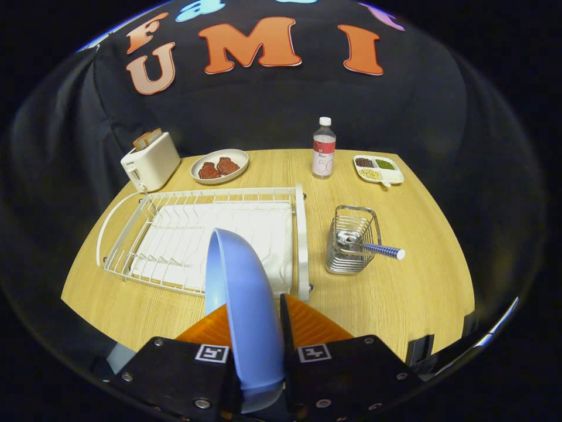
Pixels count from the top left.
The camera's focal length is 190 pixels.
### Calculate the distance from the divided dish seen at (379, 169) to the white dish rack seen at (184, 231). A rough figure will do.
~56 cm

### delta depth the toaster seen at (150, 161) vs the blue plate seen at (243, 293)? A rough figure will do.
~37 cm

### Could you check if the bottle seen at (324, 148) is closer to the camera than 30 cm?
Nope

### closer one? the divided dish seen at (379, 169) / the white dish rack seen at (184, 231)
The white dish rack

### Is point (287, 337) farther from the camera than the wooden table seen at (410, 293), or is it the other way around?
The wooden table seen at (410, 293)

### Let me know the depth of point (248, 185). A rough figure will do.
~51 cm

